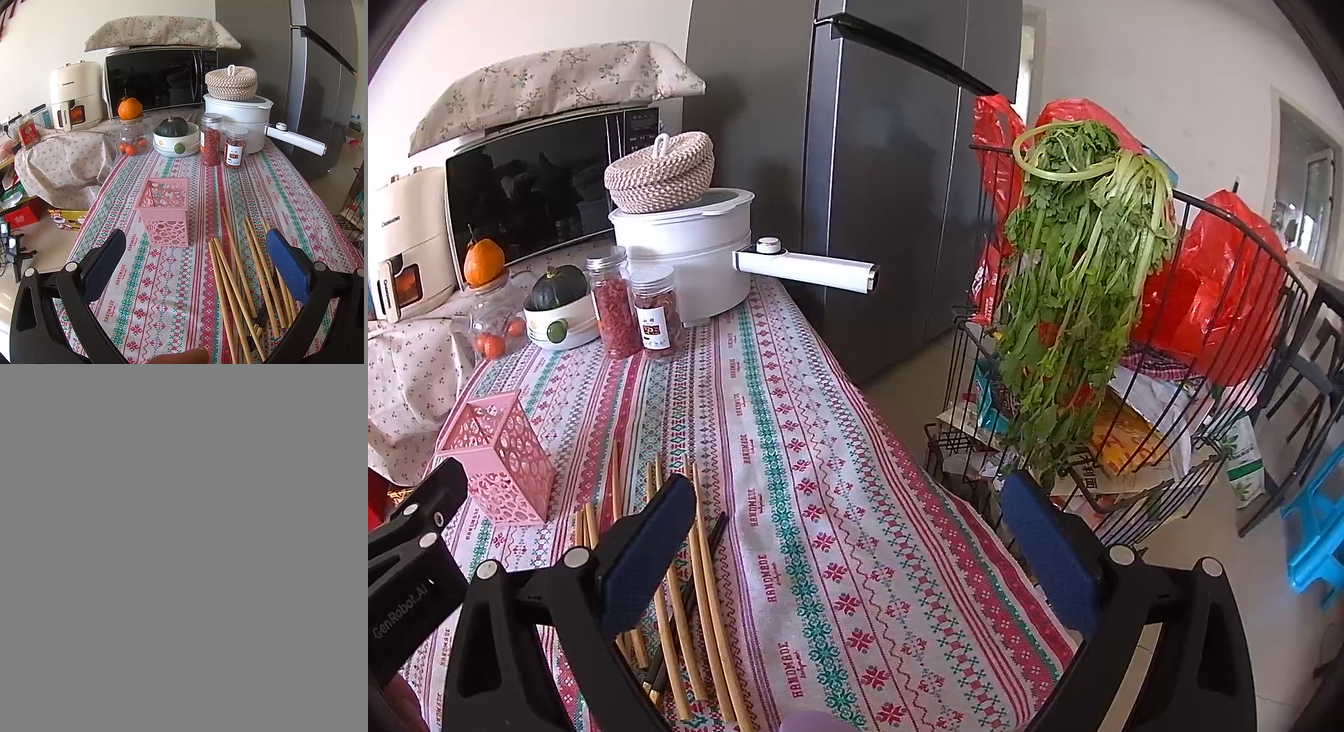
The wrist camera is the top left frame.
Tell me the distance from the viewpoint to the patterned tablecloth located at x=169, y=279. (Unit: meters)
0.24 m or so.
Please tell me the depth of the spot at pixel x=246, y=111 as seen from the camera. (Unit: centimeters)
The camera is 44 cm from the spot at pixel x=246, y=111.
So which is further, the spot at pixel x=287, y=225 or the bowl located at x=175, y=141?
I think the bowl located at x=175, y=141.
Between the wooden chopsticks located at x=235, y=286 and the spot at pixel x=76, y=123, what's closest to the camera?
Going with the wooden chopsticks located at x=235, y=286.
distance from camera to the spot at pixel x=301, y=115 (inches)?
It's roughly 20 in from the lens.
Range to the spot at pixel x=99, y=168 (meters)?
Its depth is about 0.67 m.
